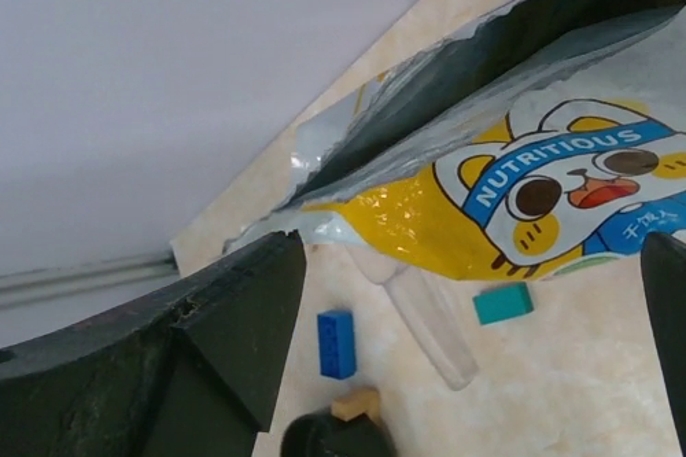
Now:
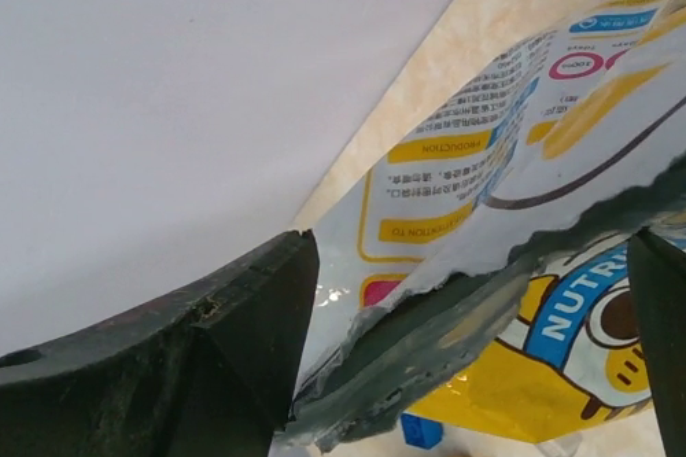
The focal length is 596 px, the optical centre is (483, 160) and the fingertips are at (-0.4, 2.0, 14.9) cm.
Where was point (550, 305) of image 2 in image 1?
[485, 178]
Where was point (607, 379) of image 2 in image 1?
[513, 242]
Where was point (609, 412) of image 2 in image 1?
[511, 268]
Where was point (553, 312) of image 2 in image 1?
[486, 184]
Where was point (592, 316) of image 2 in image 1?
[510, 192]
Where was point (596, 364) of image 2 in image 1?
[507, 229]
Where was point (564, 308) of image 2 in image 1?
[494, 182]
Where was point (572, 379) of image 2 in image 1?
[490, 237]
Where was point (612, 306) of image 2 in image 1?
[527, 188]
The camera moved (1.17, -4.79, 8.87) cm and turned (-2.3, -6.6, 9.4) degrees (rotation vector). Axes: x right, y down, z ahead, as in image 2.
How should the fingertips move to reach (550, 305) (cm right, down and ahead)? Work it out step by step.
Same point in image 1: (485, 178)
Lens distortion: small
Corrected for the turn = (485, 178) rotated by (2.3, 6.6, -9.4) degrees = (555, 148)
Disparity in y = 148 - 305 = -157 px
Pixels from centre = 148 - 160 = -12 px
Depth = (focal length · move down - pixels from centre · move ahead) / disparity = (596 · (-4.79) - (-12) · 8.87) / (-157) = (-2854.84 - (-106.44)) / (-157) = -2748.4 / (-157) = 17.5 cm
Right of the camera = (x - centre x) · depth / focal length = (550 - 483) · 17.5 / 596 = 2.0 cm
Down from the camera = (y - centre y) · depth / focal length = (305 - 160) · 17.5 / 596 = 4.3 cm
Offset = (right, down, depth) - fingertips = (2.0, 4.3, 17.5) - (-0.4, 2.0, 14.9) = (2.4, 2.3, 2.6) cm
Between the fingers? no
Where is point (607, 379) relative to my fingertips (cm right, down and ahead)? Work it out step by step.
Same point in image 1: (513, 242)
Lens distortion: small
Corrected for the turn = (513, 242) rotated by (2.3, 6.6, -9.4) degrees = (593, 207)
Disparity in y = 207 - 379 = -172 px
Pixels from centre = 207 - 160 = 47 px
Depth = (focal length · move down - pixels from centre · move ahead) / disparity = (596 · (-4.79) - 47 · 8.87) / (-172) = (-2854.84 - 416.89) / (-172) = -3271.73 / (-172) = 19.0 cm
Right of the camera = (x - centre x) · depth / focal length = (607 - 483) · 19.0 / 596 = 4.0 cm
Down from the camera = (y - centre y) · depth / focal length = (379 - 160) · 19.0 / 596 = 7.0 cm
Offset = (right, down, depth) - fingertips = (4.0, 7.0, 19.0) - (-0.4, 2.0, 14.9) = (4.4, 5.0, 4.1) cm
Between the fingers? no
